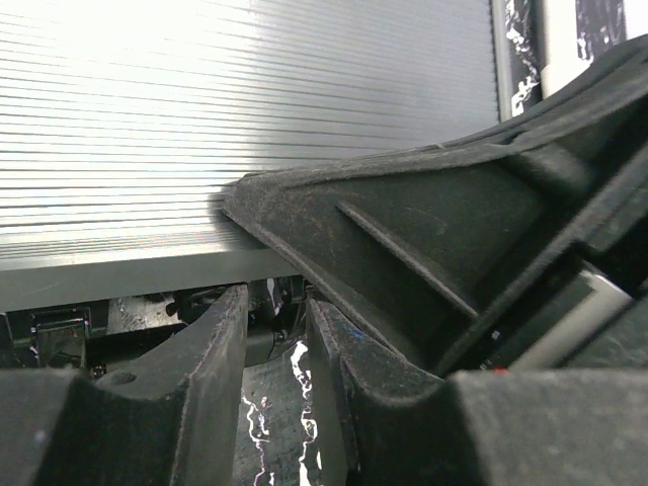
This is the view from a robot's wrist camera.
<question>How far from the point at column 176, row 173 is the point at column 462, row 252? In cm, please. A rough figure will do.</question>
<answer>Approx. 9 cm.</answer>
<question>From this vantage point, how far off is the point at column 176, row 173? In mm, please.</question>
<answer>Approx. 133 mm.</answer>
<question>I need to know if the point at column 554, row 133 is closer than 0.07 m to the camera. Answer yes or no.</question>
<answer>No.</answer>
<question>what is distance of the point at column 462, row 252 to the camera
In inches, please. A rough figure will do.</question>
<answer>Approx. 5 in.</answer>
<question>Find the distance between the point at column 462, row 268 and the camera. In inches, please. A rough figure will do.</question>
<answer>Approx. 5 in.</answer>
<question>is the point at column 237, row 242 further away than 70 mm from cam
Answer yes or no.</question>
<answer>Yes.</answer>
